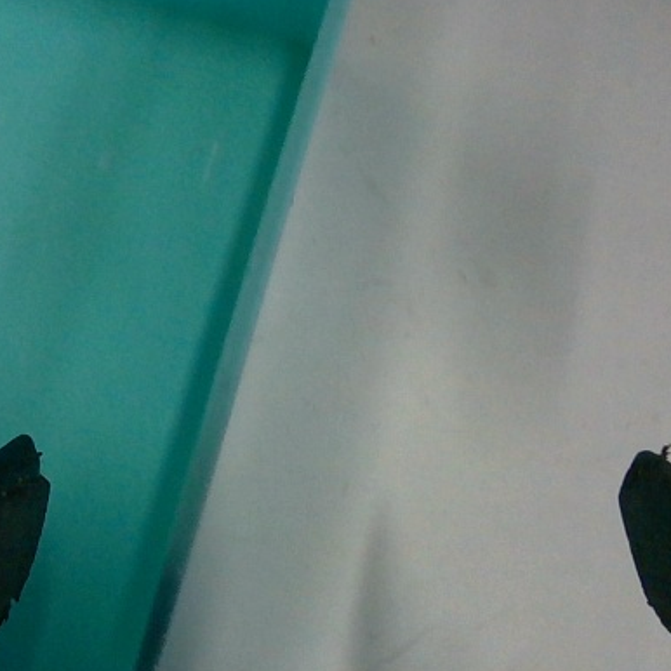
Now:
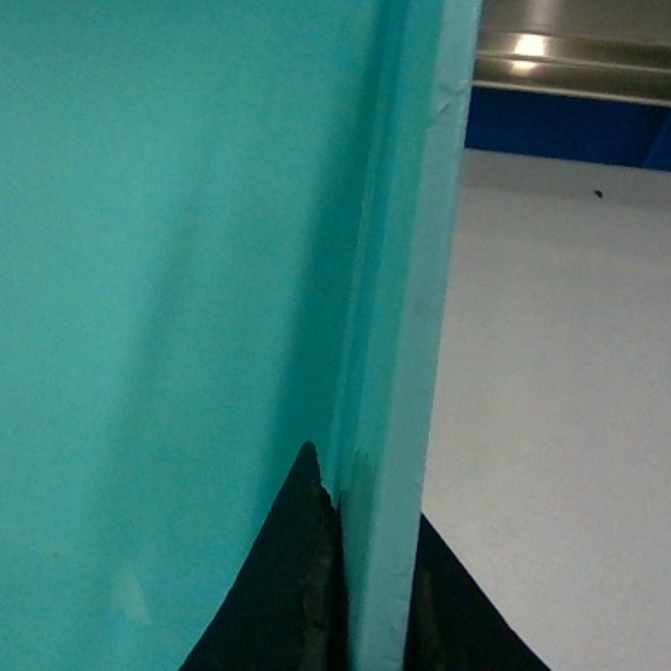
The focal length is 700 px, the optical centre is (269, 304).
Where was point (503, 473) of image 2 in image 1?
[488, 201]
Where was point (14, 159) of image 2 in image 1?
out of view
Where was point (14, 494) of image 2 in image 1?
out of view
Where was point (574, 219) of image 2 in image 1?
out of view
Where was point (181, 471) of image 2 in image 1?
out of view
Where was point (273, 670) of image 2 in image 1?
on the gripper
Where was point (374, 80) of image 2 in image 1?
out of view
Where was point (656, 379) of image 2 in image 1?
out of view
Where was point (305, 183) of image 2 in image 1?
out of view
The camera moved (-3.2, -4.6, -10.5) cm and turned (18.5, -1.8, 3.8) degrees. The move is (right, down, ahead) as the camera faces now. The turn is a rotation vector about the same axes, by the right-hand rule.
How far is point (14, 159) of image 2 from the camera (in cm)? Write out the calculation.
Match in image 1: out of view, so can't triangulate
Estimated depth ≈ 19.1 cm
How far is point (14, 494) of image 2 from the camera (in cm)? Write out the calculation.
Match in image 1: out of view, so can't triangulate
Estimated depth ≈ 17.1 cm
